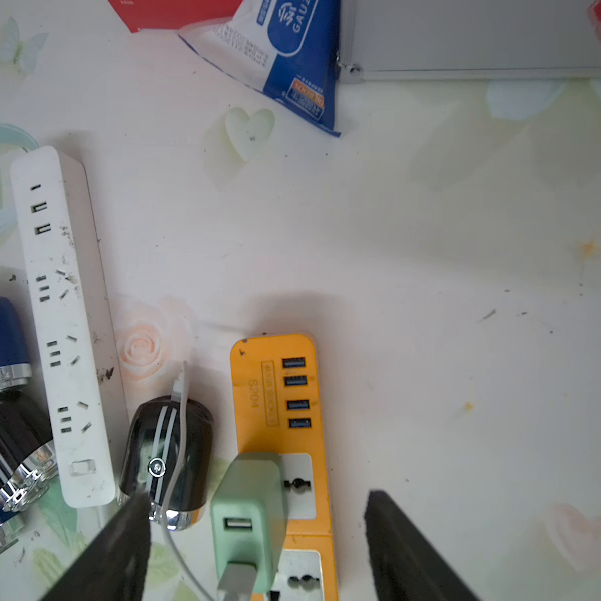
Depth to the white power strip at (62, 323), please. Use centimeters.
23
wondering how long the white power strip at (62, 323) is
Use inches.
9
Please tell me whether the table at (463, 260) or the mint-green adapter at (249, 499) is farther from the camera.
table
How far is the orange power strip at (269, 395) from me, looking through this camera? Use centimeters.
19
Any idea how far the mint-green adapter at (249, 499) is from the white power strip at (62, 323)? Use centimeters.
17
